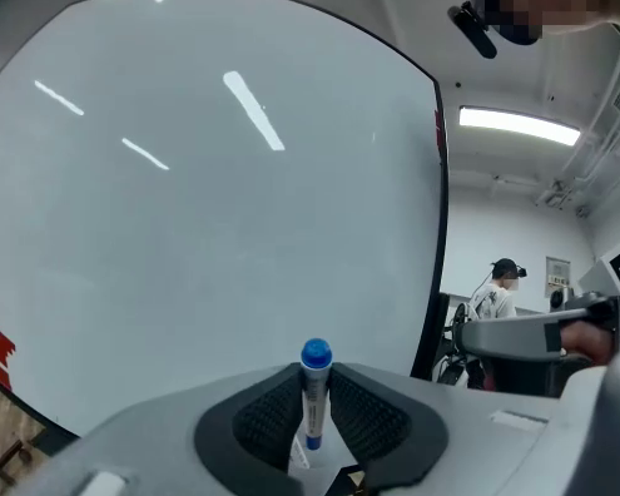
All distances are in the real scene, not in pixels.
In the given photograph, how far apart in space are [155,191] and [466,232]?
127.82 inches

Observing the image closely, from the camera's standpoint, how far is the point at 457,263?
2275 millimetres

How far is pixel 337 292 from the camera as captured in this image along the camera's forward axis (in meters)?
0.209

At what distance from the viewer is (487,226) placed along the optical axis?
83.87 inches

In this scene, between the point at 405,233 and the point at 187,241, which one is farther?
the point at 405,233

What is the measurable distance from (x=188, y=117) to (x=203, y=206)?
11.6cm

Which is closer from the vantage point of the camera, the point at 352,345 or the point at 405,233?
the point at 352,345

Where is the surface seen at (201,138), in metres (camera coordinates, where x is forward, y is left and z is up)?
(0.180, 0.118, 0.123)

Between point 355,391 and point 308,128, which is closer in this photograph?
point 355,391

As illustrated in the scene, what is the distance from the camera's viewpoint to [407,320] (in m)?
0.242

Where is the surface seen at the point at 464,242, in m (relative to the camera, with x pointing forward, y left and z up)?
(2.290, -2.226, 0.140)

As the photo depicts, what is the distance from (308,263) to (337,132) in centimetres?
18.2

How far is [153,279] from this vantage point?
0.149 metres

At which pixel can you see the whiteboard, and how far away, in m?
(191, 231), 0.167 m

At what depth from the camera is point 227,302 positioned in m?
0.169

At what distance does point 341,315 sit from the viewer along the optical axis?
20.7 centimetres

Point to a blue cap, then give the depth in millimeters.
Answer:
[316, 353], 89 millimeters

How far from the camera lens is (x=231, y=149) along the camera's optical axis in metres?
0.189

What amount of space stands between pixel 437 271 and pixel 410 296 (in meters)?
0.076
